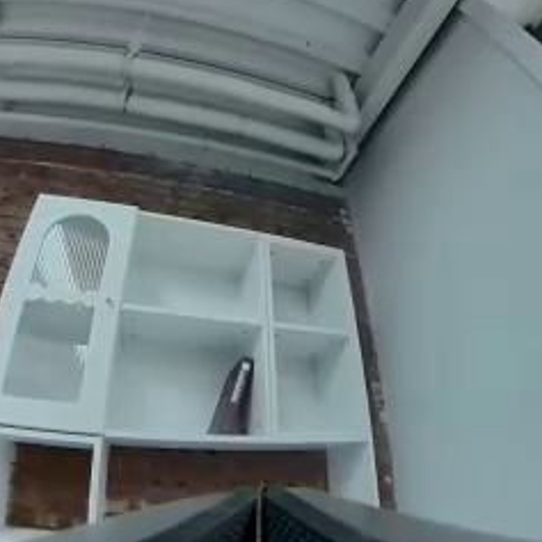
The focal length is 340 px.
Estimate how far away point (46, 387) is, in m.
0.710
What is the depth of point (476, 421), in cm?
94.3
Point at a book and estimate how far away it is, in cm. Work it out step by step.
Location: (236, 396)
Opposite edges: (227, 436), (240, 357)
Span in the image = sqrt((240 - 227)^2 + (436 - 357)^2) = 80 px
Physical span ≈ 22.9 cm
Distance from the camera = focal length * physical span / span in the image = 340 * 22.9 / 80 = 97.3 cm
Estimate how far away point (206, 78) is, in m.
1.193
